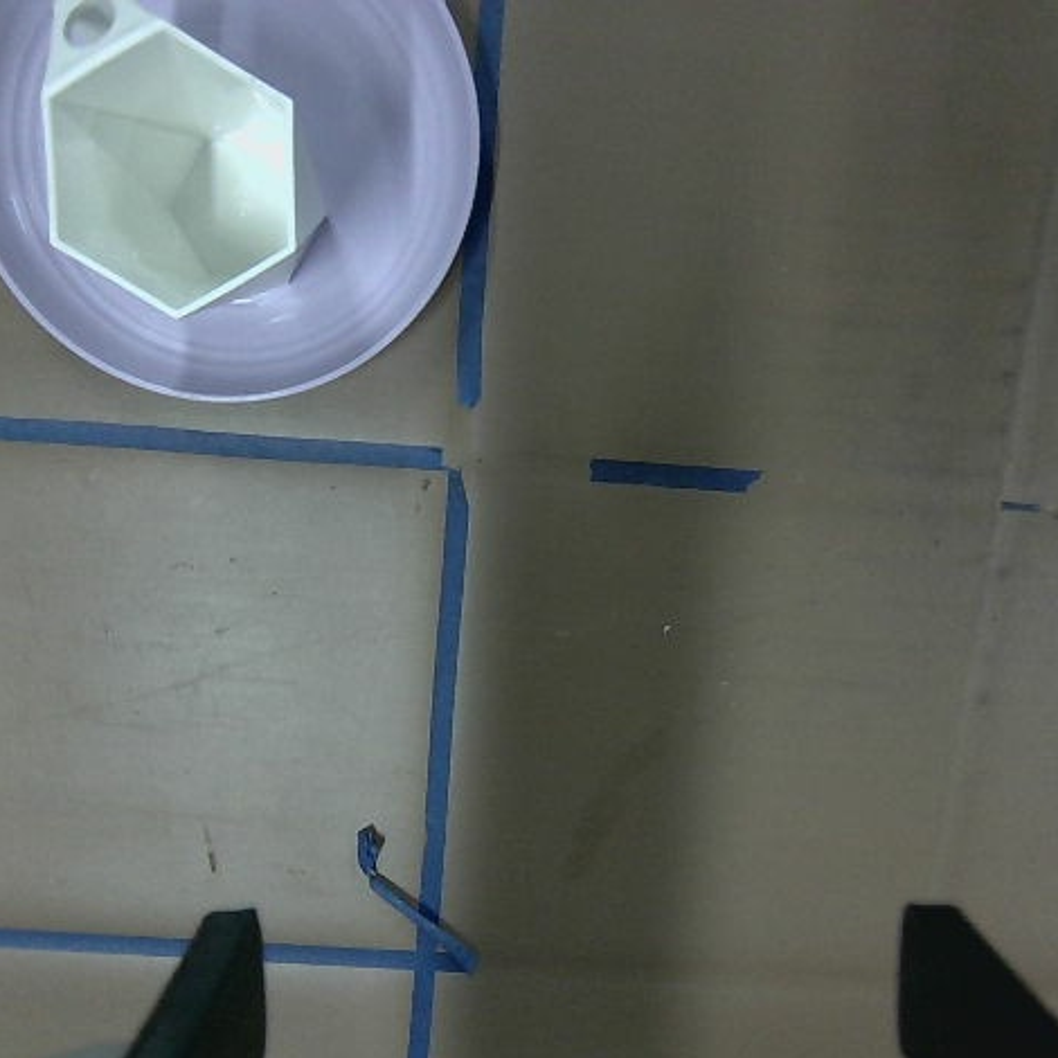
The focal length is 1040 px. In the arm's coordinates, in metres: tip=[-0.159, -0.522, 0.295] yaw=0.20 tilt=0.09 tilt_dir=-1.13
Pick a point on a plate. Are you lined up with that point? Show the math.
Plate: at (386, 246)
Spot straight below the gripper: (520, 546)
Error right in the image ≈ -0.054 m
Error up in the image ≈ 0.126 m
Image right, in the arm's axes = (cos(yaw), sin(yaw)) = (cos(0.20), sin(0.20)) = (0.980, 0.199)
Image up, in the arm's axes = (-sin(yaw), cos(yaw)) = (-0.199, 0.980)
Move = error right · image right + error up · image up = -0.054 · (0.980, 0.199) + 0.126 · (-0.199, 0.980) = (-0.078, 0.113) m
Goal = tip + move = (-0.159, -0.522) + (-0.078, 0.113) = (-0.237, -0.409) m
Length of the move = √((-0.078)² + 0.113²) = 0.137 m
Lined up (within 0.02 m)? 0.137 ≥ 0.02, so no
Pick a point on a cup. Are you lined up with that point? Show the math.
Cup: at (176, 174)
Spot straight below the gripper: (520, 546)
Error right in the image ≈ -0.137 m
Error up in the image ≈ 0.155 m
Image right, in the arm's axes = (cos(yaw), sin(yaw)) = (cos(0.20), sin(0.20)) = (0.980, 0.199)
Image up, in the arm's axes = (-sin(yaw), cos(yaw)) = (-0.199, 0.980)
Move = error right · image right + error up · image up = -0.137 · (0.980, 0.199) + 0.155 · (-0.199, 0.980) = (-0.165, 0.125) m
Goal = tip + move = (-0.159, -0.522) + (-0.165, 0.125) = (-0.324, -0.397) m
Length of the move = √((-0.165)² + 0.125²) = 0.207 m
Lined up (within 0.02 m)? 0.207 ≥ 0.02, so no
